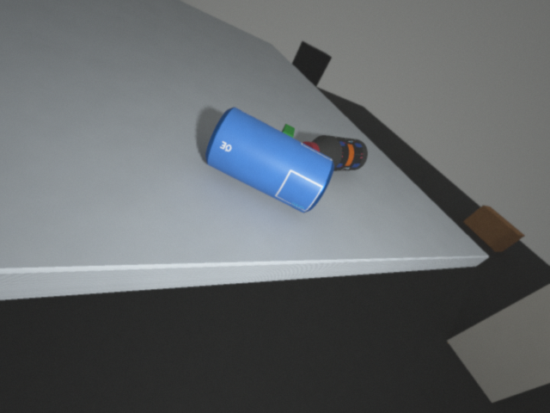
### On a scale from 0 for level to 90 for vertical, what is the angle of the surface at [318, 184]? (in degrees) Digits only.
60

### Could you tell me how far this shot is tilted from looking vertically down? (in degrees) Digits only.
56

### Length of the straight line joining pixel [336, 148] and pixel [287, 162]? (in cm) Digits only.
14

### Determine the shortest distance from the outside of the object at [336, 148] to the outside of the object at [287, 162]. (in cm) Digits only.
5

